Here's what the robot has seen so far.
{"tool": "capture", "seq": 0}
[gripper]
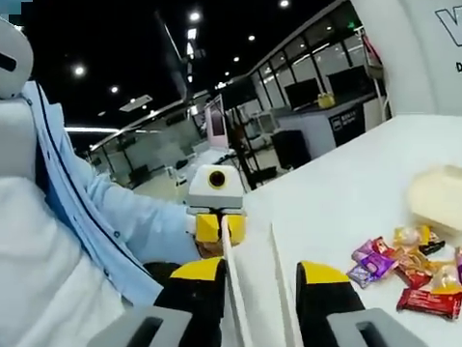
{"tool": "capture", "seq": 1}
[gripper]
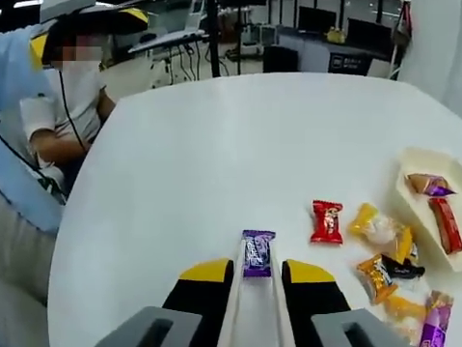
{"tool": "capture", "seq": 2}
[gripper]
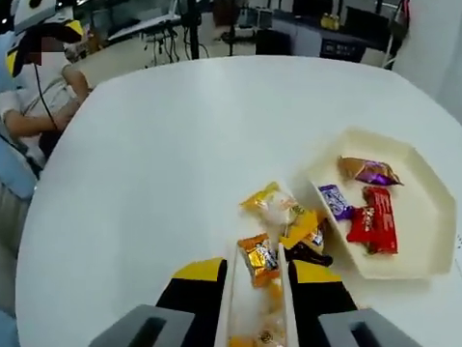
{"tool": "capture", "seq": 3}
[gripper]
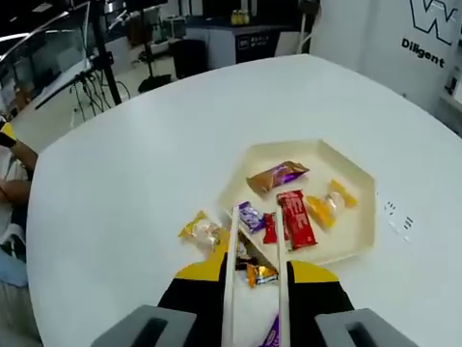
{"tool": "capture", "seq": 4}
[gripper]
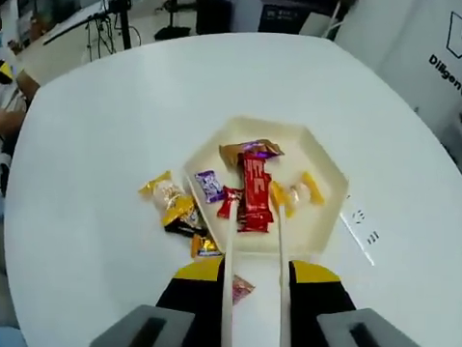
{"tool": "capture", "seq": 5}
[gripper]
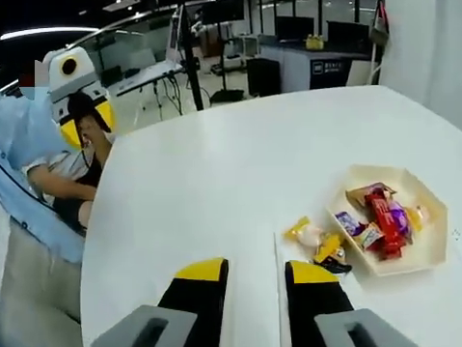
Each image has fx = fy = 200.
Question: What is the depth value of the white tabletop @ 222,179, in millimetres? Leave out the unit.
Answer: 370

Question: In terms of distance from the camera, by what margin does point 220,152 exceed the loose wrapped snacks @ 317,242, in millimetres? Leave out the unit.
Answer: 212

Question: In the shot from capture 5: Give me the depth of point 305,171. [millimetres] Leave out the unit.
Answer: 354

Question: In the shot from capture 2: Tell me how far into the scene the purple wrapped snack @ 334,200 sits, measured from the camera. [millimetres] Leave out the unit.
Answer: 180

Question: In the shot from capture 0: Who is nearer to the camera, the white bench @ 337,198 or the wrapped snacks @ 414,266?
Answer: wrapped snacks

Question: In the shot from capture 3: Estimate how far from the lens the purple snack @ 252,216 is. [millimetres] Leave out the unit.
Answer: 247

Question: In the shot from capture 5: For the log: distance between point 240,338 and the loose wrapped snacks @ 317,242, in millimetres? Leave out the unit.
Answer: 149

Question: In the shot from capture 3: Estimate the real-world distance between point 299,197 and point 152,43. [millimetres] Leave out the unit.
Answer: 4577

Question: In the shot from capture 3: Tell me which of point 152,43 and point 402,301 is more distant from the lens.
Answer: point 152,43

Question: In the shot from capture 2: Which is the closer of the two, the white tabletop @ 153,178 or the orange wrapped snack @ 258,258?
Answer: orange wrapped snack

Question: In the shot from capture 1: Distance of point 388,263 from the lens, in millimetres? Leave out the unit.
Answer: 127

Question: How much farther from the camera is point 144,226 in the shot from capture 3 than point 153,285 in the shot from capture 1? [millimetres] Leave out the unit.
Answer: 116

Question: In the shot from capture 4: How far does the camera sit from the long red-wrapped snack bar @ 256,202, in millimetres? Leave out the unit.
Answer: 227

